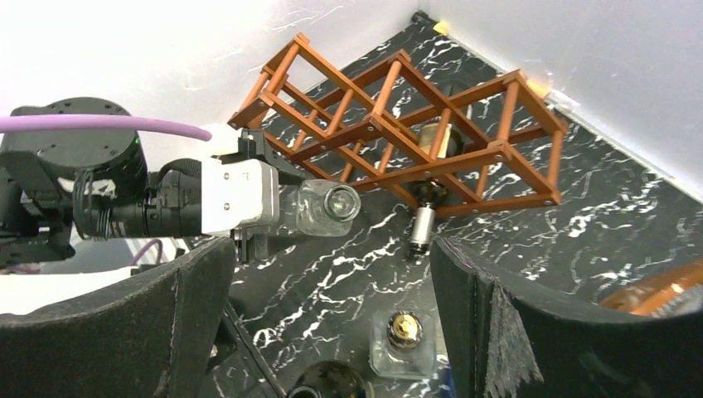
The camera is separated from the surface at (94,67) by 537 millimeters.
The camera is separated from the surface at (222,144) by 237 millimeters.
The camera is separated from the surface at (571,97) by 690 millimeters.
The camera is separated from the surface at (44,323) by 56 millimeters.
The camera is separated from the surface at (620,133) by 645 millimeters.
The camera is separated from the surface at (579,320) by 57 millimeters.
